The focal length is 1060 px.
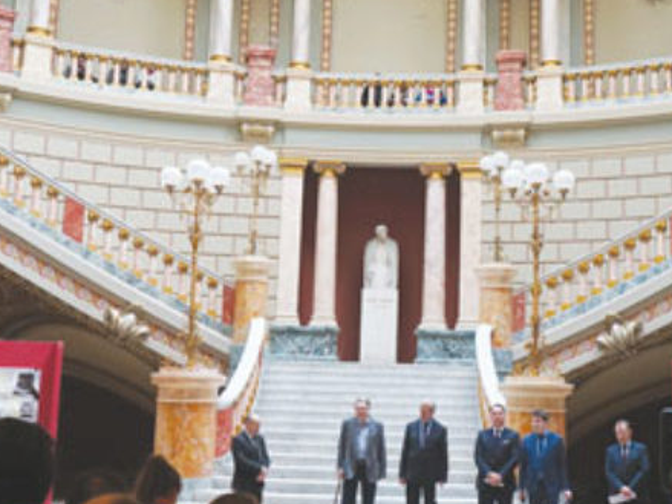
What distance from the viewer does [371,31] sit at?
1827 centimetres

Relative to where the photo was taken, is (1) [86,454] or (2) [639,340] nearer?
(2) [639,340]

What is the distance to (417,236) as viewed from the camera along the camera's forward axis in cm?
1715

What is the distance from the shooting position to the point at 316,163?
53.6ft

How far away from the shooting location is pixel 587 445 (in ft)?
47.5

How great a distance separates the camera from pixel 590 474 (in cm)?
1436

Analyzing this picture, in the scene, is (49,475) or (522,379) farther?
(522,379)

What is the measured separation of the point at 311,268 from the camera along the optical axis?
17055 millimetres

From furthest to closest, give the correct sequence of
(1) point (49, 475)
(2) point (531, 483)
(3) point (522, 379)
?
(3) point (522, 379) → (2) point (531, 483) → (1) point (49, 475)

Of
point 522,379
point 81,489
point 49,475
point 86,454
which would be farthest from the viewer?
point 86,454

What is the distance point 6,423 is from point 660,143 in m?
14.1

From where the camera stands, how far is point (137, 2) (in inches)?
705

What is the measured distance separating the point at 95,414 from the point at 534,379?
753 centimetres

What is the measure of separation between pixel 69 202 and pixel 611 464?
22.7 feet

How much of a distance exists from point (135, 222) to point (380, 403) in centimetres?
597

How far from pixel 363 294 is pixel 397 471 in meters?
5.60

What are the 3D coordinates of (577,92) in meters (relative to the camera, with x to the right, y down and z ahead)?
(3.67, -2.41, 15.93)

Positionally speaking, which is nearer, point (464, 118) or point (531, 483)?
point (531, 483)

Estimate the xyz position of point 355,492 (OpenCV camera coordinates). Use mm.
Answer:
(164, 1950, 8653)

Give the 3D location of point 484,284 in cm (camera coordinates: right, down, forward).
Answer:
(181, 39, 1289)

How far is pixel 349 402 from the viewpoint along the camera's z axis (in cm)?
1201

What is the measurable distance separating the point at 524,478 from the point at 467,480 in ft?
5.86

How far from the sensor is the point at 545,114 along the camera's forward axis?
619 inches
